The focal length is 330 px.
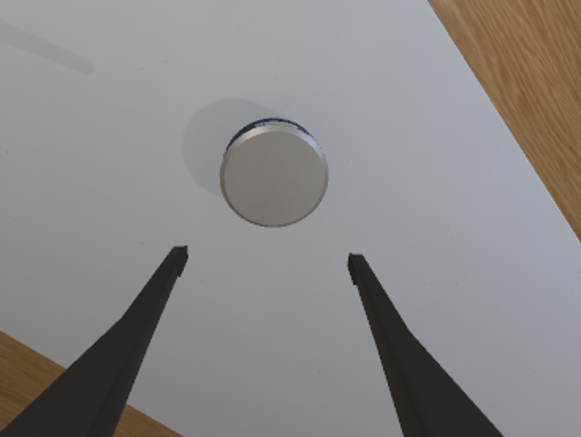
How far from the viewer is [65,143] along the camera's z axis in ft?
0.842

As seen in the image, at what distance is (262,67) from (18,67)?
0.603 feet

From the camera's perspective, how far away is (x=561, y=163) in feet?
3.698

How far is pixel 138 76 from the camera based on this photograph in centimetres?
24.0

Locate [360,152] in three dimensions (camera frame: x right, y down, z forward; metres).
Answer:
(0.058, -0.057, 0.287)

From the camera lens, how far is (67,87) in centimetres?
23.8

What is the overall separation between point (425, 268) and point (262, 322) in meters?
0.177

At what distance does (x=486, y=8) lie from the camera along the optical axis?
893 millimetres

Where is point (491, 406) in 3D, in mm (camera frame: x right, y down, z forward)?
(251, 236, 461)

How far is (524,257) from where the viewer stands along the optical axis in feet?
1.166

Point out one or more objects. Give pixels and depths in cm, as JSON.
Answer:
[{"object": "can", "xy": [273, 173], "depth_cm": 25.1}]

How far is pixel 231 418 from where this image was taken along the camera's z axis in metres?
0.431

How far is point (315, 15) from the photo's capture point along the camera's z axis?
23.6 cm

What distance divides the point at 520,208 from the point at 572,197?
1122mm

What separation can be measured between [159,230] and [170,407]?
9.80 inches
